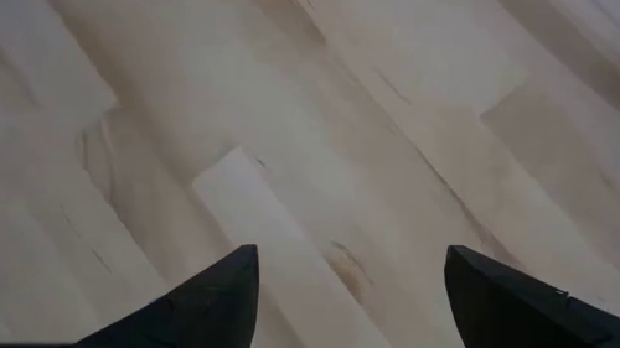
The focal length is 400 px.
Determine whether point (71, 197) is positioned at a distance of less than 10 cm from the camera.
no
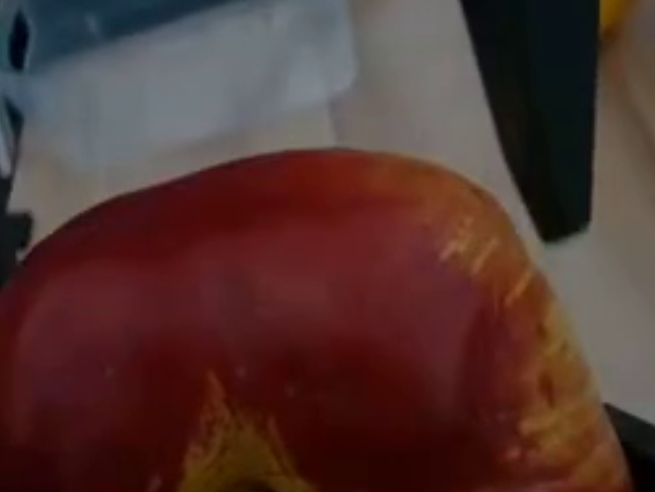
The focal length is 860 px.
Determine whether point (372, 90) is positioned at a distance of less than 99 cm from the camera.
yes
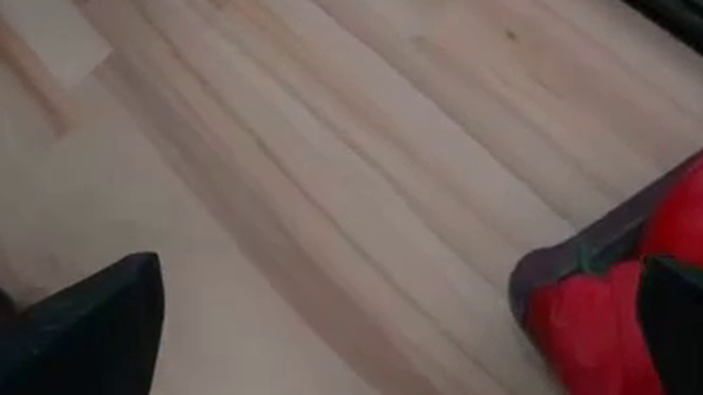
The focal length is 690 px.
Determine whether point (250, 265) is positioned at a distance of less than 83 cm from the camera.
yes
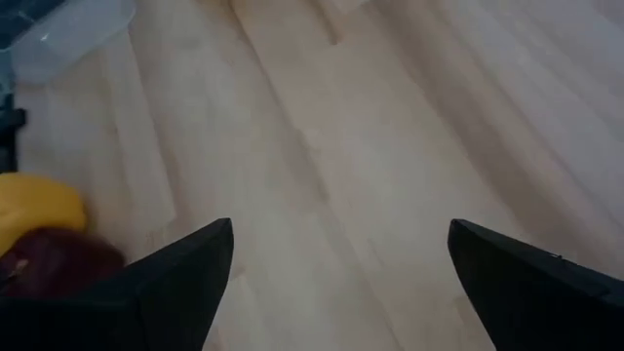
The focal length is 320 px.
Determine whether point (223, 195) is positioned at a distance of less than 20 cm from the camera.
no
